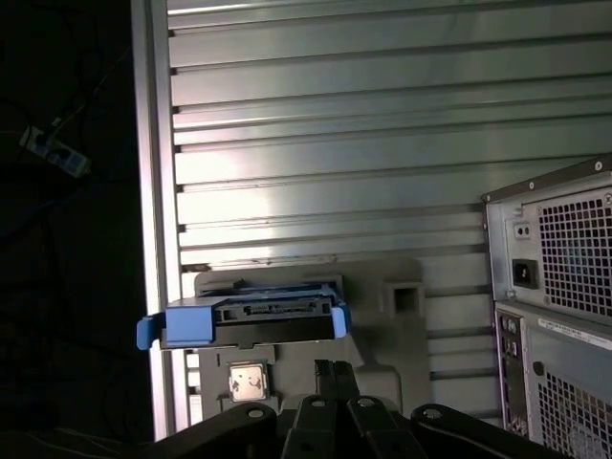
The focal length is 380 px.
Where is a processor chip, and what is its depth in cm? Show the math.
Position in the image: (247, 377)
Edge pixels: (229, 382), (266, 382)
Size in the image = 266 - 229 = 37 px
Actual size ≈ 3.5 cm
Depth = focal length · actual size / size in the image = 380 · 3.5 / 37 = 35.9 cm
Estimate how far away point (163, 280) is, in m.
0.377
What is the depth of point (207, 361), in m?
0.361
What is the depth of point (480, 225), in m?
0.367
